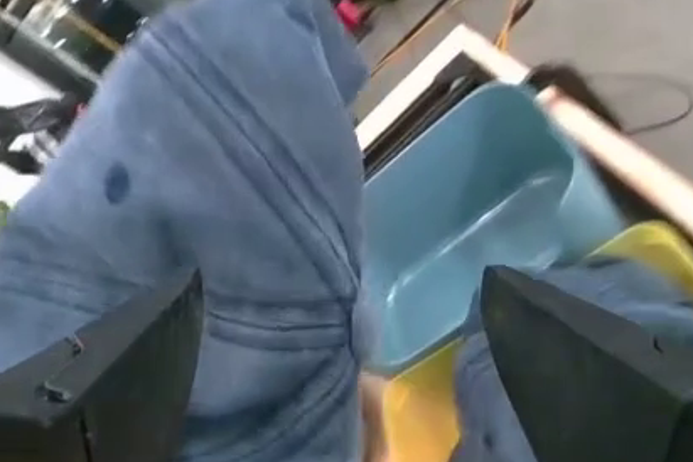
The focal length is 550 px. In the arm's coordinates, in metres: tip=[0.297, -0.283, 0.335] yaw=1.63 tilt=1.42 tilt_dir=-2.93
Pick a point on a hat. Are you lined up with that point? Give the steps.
Hat: at (223, 209)
Where the gripper would land if it went straight down: (364, 294)
Offset right in the picture: about -0.014 m
Offset up in the picture: about 0.015 m
Picture right, in the arm's axes = (cos(yaw), sin(yaw)) = (cos(1.63), sin(1.63)) = (-0.059, 0.998)
Picture up, in the arm's axes = (-sin(yaw), cos(yaw)) = (-0.998, -0.059)
Move = offset right * picture right + offset up * picture up = -0.014 * (-0.059, 0.998) + 0.015 * (-0.998, -0.059) = (-0.014, -0.015) m
Goal = tip + move = (0.297, -0.283) + (-0.014, -0.015) = (0.283, -0.298) m
Distance to move = sqrt((-0.014)^2 + (-0.015)^2) = 0.021 m
Lined up (within 0.02 m)? 0.021 >= 0.02, so no
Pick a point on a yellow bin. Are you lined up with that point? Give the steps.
Yellow bin: at (663, 248)
Where the gripper would land if it went straight down: (364, 294)
Offset right in the picture: about 0.055 m
Offset up in the picture: about 0.201 m
Picture right, in the arm's axes = (cos(yaw), sin(yaw)) = (cos(1.63), sin(1.63)) = (-0.059, 0.998)
Picture up, in the arm's axes = (-sin(yaw), cos(yaw)) = (-0.998, -0.059)
Move = offset right * picture right + offset up * picture up = 0.055 * (-0.059, 0.998) + 0.201 * (-0.998, -0.059) = (-0.204, 0.043) m
Goal = tip + move = (0.297, -0.283) + (-0.204, 0.043) = (0.093, -0.240) m
Distance to move = sqrt((-0.204)^2 + 0.043^2) = 0.208 m
Lined up (within 0.02 m)? 0.208 >= 0.02, so no
